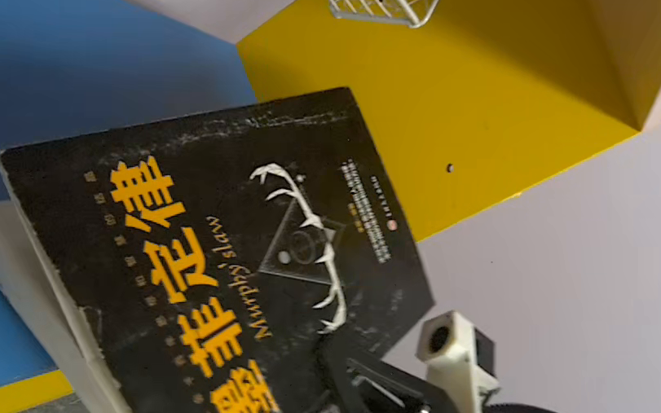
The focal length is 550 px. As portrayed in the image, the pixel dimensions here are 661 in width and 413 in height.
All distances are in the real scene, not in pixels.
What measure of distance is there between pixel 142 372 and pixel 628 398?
0.631 meters

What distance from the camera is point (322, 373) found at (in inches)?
10.80

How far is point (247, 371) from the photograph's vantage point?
0.245 meters

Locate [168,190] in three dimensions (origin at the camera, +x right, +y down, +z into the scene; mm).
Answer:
(-66, -5, 246)

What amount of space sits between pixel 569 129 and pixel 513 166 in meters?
0.043

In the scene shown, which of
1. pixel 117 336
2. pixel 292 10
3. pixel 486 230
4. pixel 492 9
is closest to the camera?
pixel 117 336

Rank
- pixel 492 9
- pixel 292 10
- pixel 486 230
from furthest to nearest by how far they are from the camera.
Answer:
1. pixel 486 230
2. pixel 292 10
3. pixel 492 9

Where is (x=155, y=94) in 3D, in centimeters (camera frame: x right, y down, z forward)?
(-10.5, -6.3, 36.8)

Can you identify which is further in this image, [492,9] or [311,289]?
[492,9]

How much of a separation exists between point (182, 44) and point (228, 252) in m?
0.208

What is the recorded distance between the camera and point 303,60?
446 millimetres

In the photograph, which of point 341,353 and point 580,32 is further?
point 580,32

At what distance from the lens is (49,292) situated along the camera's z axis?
226 millimetres

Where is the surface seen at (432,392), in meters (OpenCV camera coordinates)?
(0.057, 0.095, 0.288)

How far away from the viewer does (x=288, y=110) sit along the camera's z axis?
32.5 cm

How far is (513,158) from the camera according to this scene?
0.370m

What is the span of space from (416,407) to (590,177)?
51.2 cm

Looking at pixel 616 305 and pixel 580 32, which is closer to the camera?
pixel 580 32

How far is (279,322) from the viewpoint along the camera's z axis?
10.47 inches

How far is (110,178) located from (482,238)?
596mm

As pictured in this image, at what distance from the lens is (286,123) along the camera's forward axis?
0.319 m

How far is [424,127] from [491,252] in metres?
0.385

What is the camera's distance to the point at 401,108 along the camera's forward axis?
0.408 metres
